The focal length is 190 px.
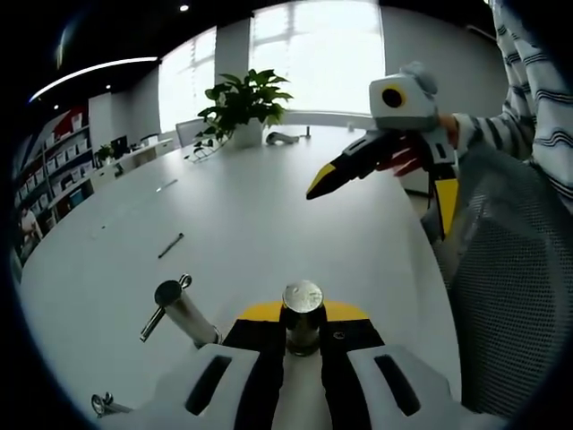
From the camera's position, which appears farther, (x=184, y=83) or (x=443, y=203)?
(x=184, y=83)

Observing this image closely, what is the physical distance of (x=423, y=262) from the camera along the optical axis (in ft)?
0.596

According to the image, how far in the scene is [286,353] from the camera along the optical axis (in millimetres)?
112

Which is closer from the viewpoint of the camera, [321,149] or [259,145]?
[321,149]

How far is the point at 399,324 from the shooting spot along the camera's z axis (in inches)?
4.90

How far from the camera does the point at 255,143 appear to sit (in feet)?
2.528

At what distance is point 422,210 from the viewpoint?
1.815 metres

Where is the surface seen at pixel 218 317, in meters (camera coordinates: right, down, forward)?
(-0.068, 0.083, 0.135)

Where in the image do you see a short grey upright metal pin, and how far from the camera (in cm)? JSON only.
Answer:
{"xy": [303, 312], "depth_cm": 7.9}

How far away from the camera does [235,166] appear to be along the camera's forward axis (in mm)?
504

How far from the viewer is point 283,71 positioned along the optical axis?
6.198 feet

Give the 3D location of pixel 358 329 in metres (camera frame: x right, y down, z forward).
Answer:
(0.027, 0.051, 0.074)

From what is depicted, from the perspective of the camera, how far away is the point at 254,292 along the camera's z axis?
16.0 centimetres

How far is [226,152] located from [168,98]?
3.596 meters

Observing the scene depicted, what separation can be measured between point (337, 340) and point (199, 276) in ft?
0.528

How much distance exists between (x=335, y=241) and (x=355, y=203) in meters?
0.108

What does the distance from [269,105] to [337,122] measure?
1.627 m

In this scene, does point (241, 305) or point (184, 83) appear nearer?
point (241, 305)
